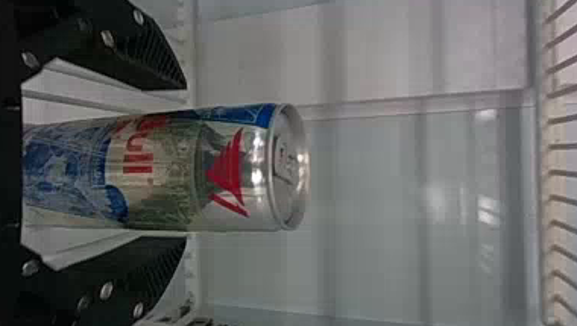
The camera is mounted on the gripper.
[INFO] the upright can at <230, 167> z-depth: 4.7 inches
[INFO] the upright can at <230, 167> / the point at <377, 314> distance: 8.6 inches
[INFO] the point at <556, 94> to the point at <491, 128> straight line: 1.8 inches
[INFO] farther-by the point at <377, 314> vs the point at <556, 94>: 2.6 inches
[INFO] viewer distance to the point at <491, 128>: 9.6 inches
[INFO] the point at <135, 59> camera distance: 5.4 inches
